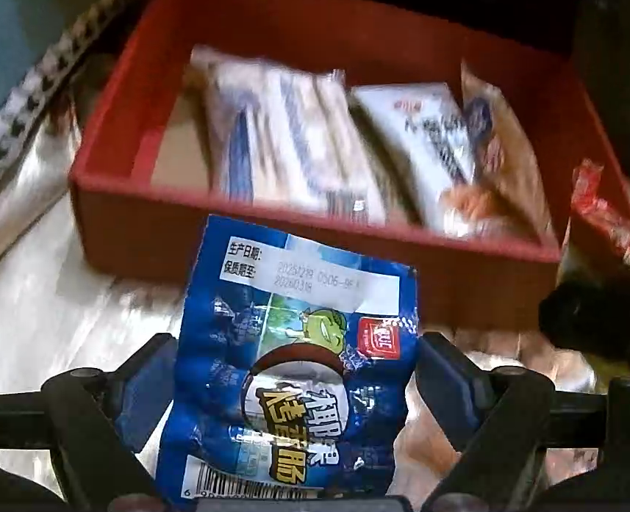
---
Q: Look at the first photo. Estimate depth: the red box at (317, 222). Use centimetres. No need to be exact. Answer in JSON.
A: {"value_cm": 22}
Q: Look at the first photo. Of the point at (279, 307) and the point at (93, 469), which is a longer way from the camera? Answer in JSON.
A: {"value": "point at (279, 307)"}
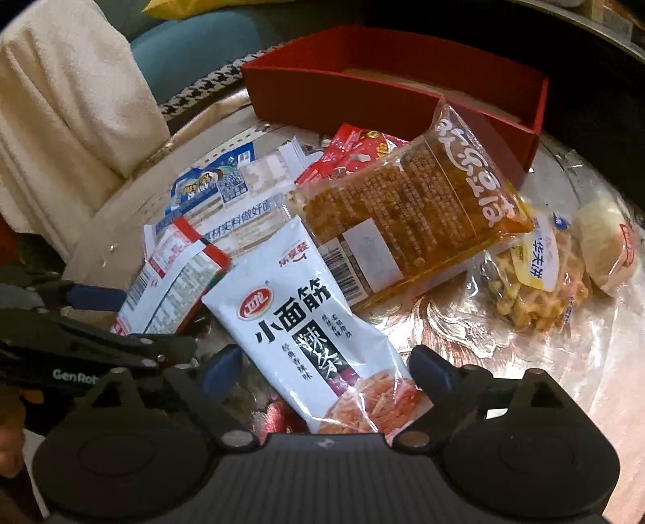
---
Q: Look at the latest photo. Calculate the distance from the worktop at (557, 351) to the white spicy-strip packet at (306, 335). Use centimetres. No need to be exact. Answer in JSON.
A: {"value_cm": 15}
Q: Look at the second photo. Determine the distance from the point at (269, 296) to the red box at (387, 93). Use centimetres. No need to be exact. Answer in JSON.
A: {"value_cm": 17}
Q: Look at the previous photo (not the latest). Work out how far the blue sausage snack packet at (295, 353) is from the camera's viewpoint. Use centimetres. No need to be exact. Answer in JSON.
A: {"value_cm": 14}
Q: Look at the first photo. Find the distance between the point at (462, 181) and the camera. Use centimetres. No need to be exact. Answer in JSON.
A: {"value_cm": 32}
